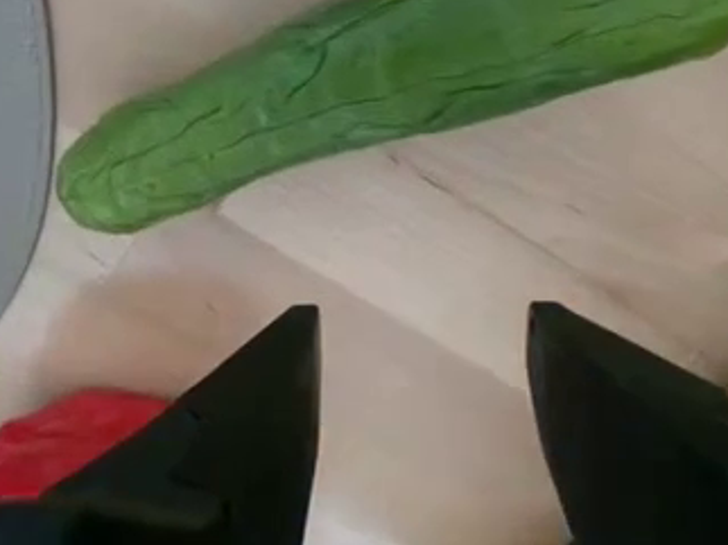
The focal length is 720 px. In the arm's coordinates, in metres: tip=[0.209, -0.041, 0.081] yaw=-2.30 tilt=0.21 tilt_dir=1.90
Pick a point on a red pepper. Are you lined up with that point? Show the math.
Red pepper: at (71, 446)
Where the gripper would land: (430, 94)
Error right in the image ≈ -0.110 m
Error up in the image ≈ -0.113 m
Image right, in the arm's axes = (cos(yaw), sin(yaw)) = (cos(-2.30), sin(-2.30)) = (-0.666, -0.746)
Image up, in the arm's axes = (-sin(yaw), cos(yaw)) = (0.746, -0.666)
Move = error right × image right + error up × image up = -0.110 × (-0.666, -0.746) + (-0.113) × (0.746, -0.666) = (-0.011, 0.157) m
Goal = tip + move = (0.209, -0.041) + (-0.011, 0.157) = (0.198, 0.116) m
Length of the move = √((-0.011)² + 0.157²) = 0.157 m
Lined up (within 0.02 m)? 0.157 ≥ 0.02, so no
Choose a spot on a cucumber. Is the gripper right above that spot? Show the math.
Cucumber: at (419, 46)
Where the gripper would land: (430, 94)
Error right in the image ≈ -0.003 m
Error up in the image ≈ 0.026 m
Image right, in the arm's axes = (cos(yaw), sin(yaw)) = (cos(-2.30), sin(-2.30)) = (-0.666, -0.746)
Image up, in the arm's axes = (-sin(yaw), cos(yaw)) = (0.746, -0.666)
Move = error right × image right + error up × image up = -0.003 × (-0.666, -0.746) + 0.026 × (0.746, -0.666) = (0.021, -0.015) m
Goal = tip + move = (0.209, -0.041) + (0.021, -0.015) = (0.230, -0.056) m
Length of the move = √(0.021² + (-0.015)²) = 0.026 m
Lined up (within 0.02 m)? 0.026 ≥ 0.02, so no
